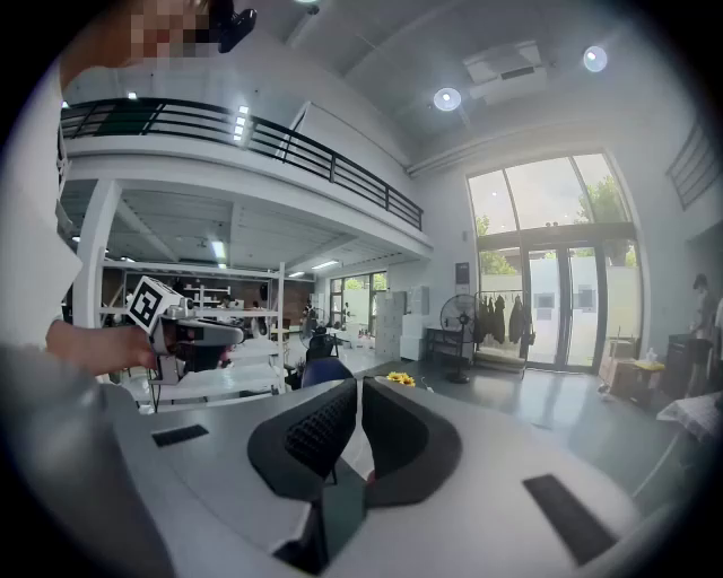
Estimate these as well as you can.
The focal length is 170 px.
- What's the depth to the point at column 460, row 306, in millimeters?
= 3363
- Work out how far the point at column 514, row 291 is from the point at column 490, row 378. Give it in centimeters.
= 169.9
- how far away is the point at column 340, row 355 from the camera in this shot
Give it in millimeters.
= 4683
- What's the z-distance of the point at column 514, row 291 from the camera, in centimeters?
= 262.8
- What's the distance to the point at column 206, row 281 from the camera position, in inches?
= 180.0
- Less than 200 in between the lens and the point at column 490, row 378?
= yes
